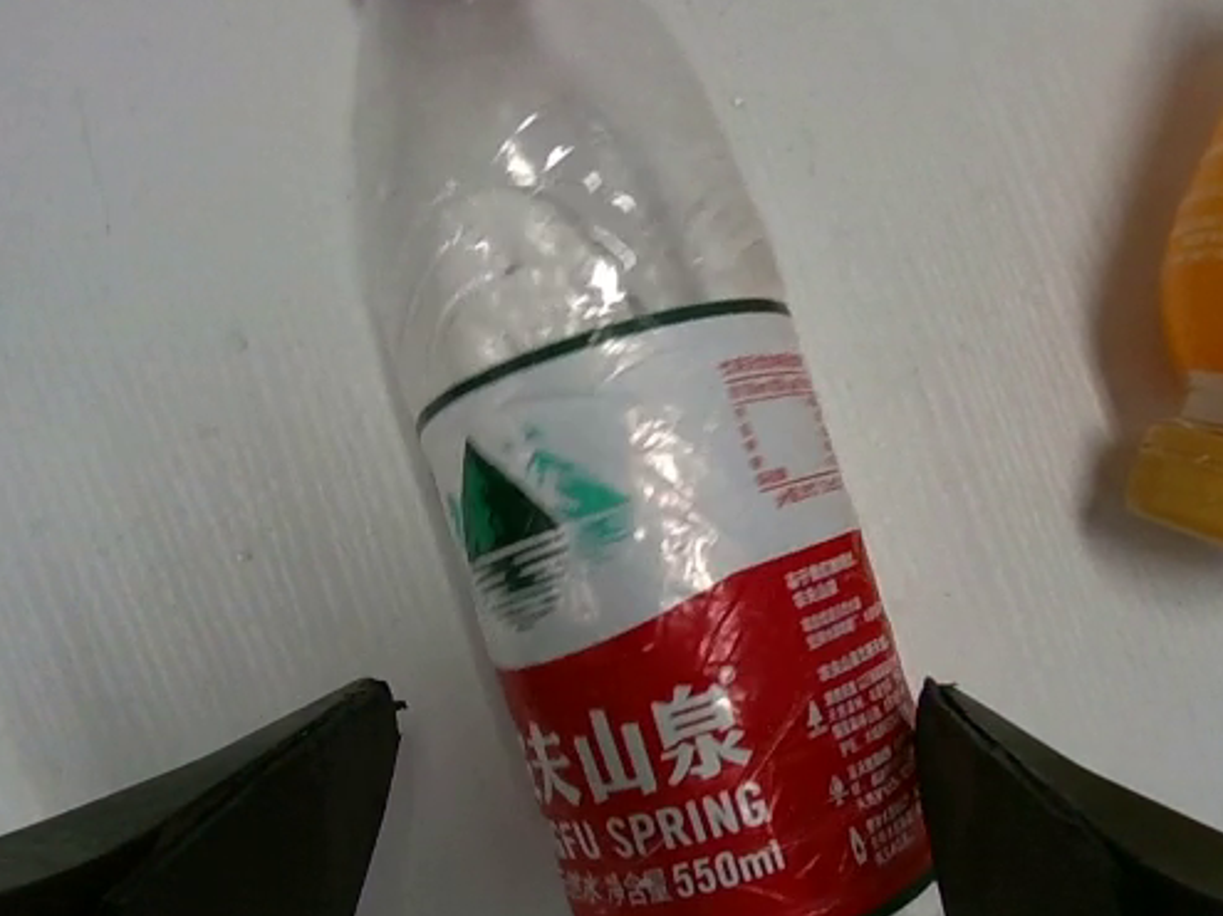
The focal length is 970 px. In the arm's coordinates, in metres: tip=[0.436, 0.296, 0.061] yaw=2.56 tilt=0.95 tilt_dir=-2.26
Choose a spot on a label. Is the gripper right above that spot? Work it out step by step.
Label: at (639, 481)
Spot straight below the gripper: (652, 704)
Offset right in the image ≈ -0.005 m
Offset up in the image ≈ 0.031 m
Image right, in the arm's axes = (cos(yaw), sin(yaw)) = (cos(2.56), sin(2.56)) = (-0.836, 0.549)
Image up, in the arm's axes = (-sin(yaw), cos(yaw)) = (-0.549, -0.836)
Move = offset right * image right + offset up * image up = -0.005 * (-0.836, 0.549) + 0.031 * (-0.549, -0.836) = (-0.013, -0.029) m
Goal = tip + move = (0.436, 0.296) + (-0.013, -0.029) = (0.423, 0.267) m
Length of the move = sqrt((-0.013)^2 + (-0.029)^2) = 0.032 m
Lined up (within 0.02 m)? 0.032 >= 0.02, so no
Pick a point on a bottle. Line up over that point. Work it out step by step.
Bottle: at (597, 370)
Spot straight below the gripper: (652, 704)
Offset right in the image ≈ -0.010 m
Offset up in the image ≈ 0.046 m
Image right, in the arm's axes = (cos(yaw), sin(yaw)) = (cos(2.56), sin(2.56)) = (-0.836, 0.549)
Image up, in the arm's axes = (-sin(yaw), cos(yaw)) = (-0.549, -0.836)
Move = offset right * image right + offset up * image up = -0.010 * (-0.836, 0.549) + 0.046 * (-0.549, -0.836) = (-0.017, -0.044) m
Goal = tip + move = (0.436, 0.296) + (-0.017, -0.044) = (0.419, 0.252) m
Length of the move = sqrt((-0.017)^2 + (-0.044)^2) = 0.047 m
Lined up before moving (within 0.02 m)? 0.047 >= 0.02, so no
